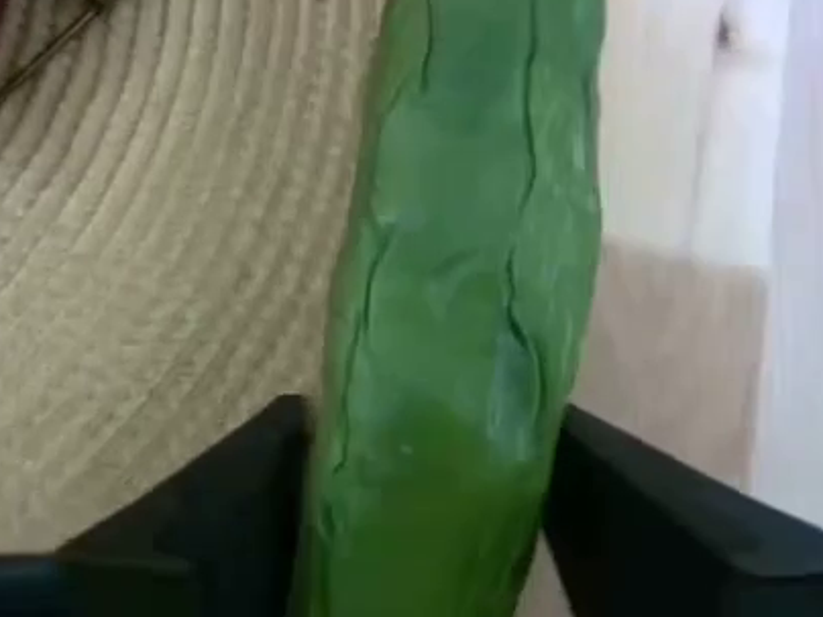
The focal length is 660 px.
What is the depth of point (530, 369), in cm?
7.8
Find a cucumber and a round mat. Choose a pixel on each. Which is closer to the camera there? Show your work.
Cucumber: pixel (461, 326), depth ≈ 7.8 cm
Round mat: pixel (66, 349), depth ≈ 11.2 cm
Depths: 7.8 < 11.2
Closer to the camera: cucumber
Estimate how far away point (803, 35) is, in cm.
13.0
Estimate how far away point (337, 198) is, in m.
0.118
